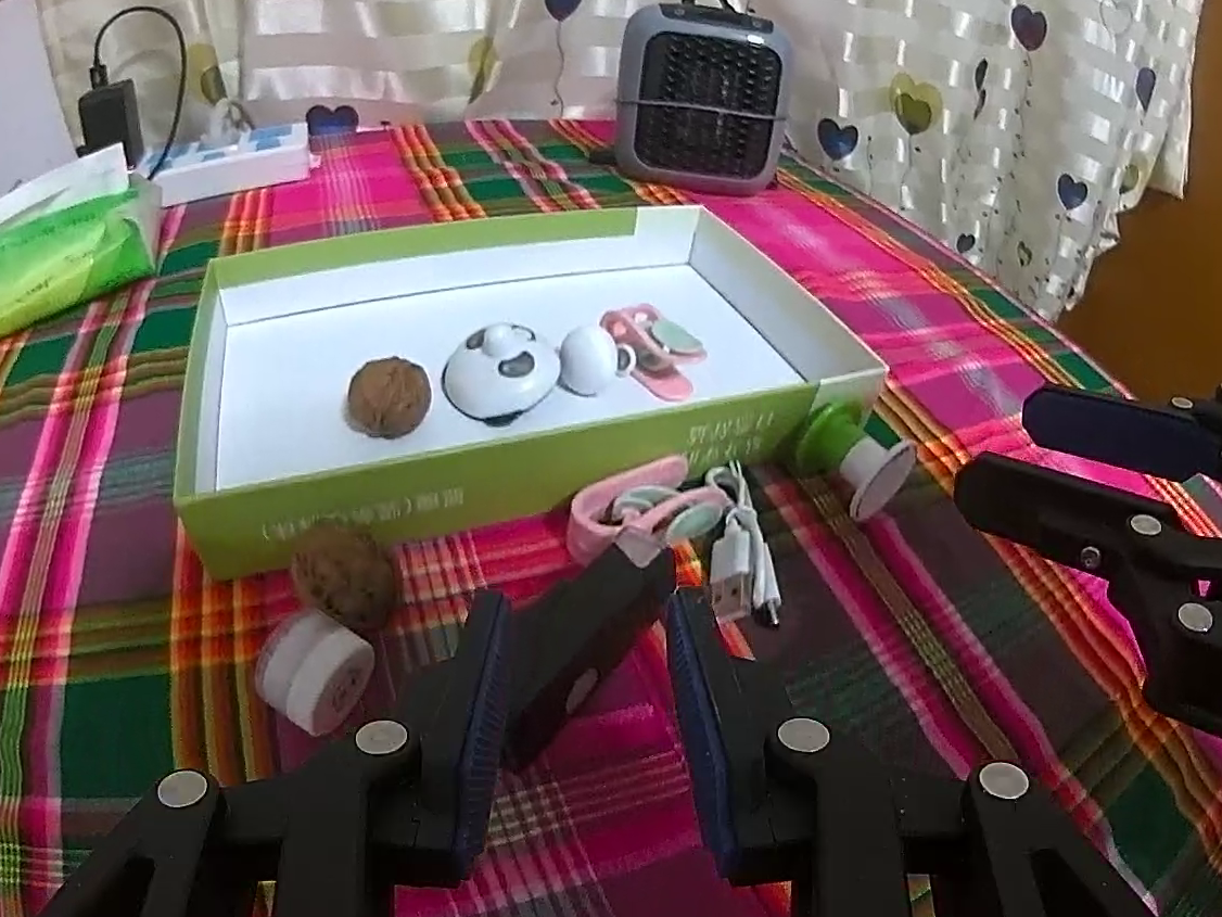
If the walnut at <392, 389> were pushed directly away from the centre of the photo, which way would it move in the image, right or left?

left

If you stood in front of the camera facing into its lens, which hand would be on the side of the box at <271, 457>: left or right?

right

